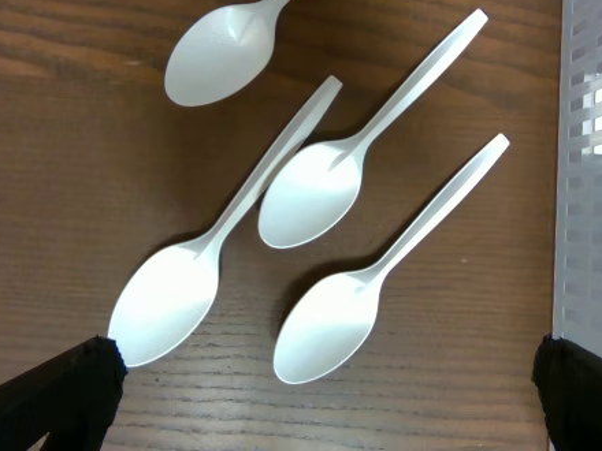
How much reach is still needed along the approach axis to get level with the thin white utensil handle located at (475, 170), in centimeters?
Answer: Roughly 14.9cm ahead of the tips.
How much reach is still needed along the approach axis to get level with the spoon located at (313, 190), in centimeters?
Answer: Roughly 12.3cm ahead of the tips.
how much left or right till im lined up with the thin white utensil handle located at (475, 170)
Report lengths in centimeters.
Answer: From here, 8.0cm to the right.
